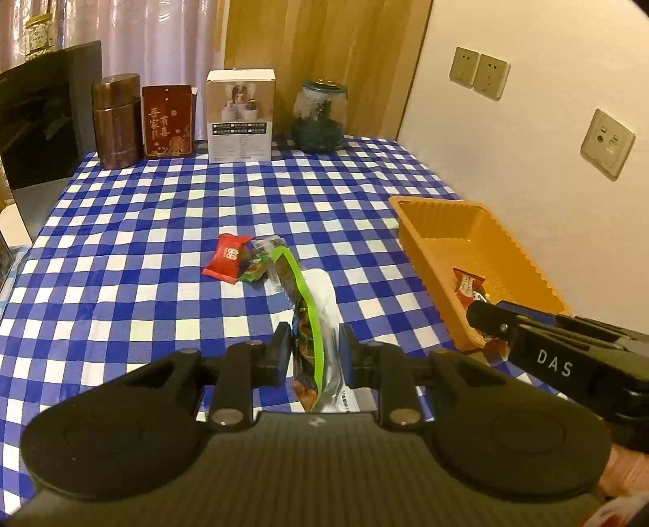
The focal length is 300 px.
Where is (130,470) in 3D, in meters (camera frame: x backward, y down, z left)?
(-0.037, 0.040, 0.034)

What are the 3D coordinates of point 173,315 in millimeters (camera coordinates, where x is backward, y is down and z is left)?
(-321, 70, 165)

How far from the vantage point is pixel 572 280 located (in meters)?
0.391

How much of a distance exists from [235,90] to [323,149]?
25.5 centimetres

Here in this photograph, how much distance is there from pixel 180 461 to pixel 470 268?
0.508m

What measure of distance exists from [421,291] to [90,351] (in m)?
0.433

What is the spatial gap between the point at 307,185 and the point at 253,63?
33.6 centimetres

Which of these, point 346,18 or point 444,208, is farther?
point 346,18

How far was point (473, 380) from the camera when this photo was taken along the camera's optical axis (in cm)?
7.6

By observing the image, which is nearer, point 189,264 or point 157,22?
point 189,264

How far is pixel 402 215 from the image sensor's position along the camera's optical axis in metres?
0.425

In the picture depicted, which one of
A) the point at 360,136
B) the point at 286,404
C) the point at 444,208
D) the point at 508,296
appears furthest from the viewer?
the point at 360,136

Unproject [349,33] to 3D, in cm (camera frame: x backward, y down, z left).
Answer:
(-59.9, -55.1, -8.4)

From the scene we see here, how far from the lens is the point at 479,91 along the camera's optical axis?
1.736 ft

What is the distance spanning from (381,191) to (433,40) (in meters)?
0.477

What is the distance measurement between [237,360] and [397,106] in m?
0.878

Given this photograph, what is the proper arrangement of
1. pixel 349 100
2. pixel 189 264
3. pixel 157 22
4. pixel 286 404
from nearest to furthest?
pixel 286 404
pixel 189 264
pixel 349 100
pixel 157 22

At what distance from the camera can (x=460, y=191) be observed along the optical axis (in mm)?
651

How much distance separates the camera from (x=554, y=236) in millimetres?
424

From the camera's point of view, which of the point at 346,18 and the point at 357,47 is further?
the point at 357,47

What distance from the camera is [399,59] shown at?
0.676 metres

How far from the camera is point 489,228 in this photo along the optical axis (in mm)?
481

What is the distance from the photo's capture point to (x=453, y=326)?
13.22 inches
